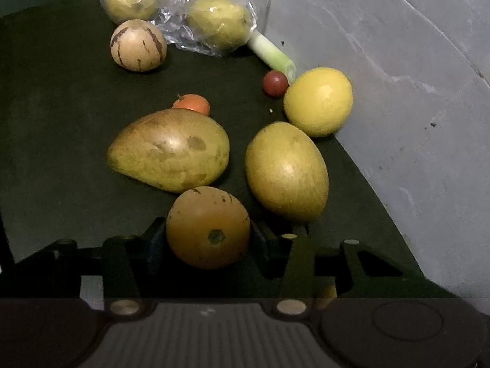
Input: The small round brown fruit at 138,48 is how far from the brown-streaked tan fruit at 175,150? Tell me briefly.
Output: Just about 4.6 in.
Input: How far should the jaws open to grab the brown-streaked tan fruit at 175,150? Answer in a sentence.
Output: I'd put it at 2.6 in.
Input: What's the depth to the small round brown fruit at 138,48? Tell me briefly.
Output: Approximately 8.8 in.
